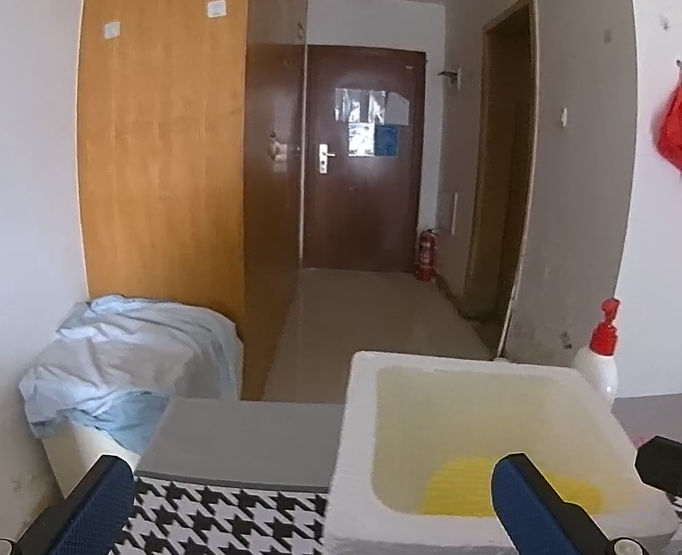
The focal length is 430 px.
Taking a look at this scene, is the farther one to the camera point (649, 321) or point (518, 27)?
point (518, 27)

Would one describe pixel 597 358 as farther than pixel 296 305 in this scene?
No

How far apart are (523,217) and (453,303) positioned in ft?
4.002

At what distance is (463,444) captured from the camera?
0.991ft

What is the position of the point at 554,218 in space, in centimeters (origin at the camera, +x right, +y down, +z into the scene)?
(95.3, -28.3, 176.1)

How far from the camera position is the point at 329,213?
12.578ft

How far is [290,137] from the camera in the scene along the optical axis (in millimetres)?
2647

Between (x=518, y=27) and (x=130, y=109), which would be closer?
(x=130, y=109)

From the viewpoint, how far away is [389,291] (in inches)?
134.70

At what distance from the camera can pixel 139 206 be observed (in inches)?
51.28

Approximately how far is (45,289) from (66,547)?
4.398ft

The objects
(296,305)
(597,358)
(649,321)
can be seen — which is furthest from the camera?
(296,305)

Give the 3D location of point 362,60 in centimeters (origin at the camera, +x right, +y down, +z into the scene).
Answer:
(20.9, -191.1, 348.0)

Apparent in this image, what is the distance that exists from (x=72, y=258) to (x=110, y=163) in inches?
13.44

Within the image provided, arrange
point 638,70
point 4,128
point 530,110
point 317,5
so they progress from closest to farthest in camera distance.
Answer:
point 4,128
point 638,70
point 530,110
point 317,5

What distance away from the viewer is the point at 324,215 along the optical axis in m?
3.836

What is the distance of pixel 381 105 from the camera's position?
359.0 cm

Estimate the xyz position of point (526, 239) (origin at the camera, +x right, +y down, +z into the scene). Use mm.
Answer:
(938, -208, 2052)

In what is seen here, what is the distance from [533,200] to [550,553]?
7.057 feet

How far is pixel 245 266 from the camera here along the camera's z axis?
4.578 ft

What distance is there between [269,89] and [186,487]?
5.476 feet

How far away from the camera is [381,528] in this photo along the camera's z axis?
0.500 feet

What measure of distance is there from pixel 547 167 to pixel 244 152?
1365 mm
